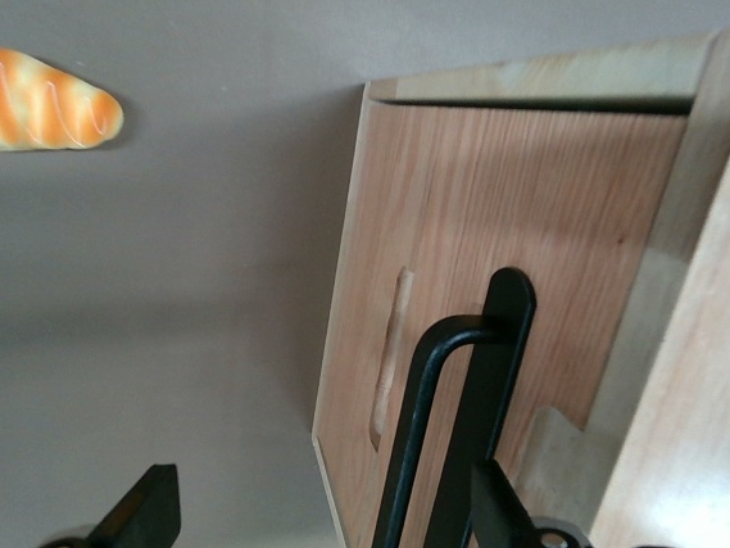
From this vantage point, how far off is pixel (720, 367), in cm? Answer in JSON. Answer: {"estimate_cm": 13.2}
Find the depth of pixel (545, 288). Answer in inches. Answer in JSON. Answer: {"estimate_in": 6.7}
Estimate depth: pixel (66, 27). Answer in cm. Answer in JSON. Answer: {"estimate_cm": 33.9}
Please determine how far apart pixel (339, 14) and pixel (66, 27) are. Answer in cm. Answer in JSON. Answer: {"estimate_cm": 19.2}
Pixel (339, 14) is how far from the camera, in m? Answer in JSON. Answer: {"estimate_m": 0.384}
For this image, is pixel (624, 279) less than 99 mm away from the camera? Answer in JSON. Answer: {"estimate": false}
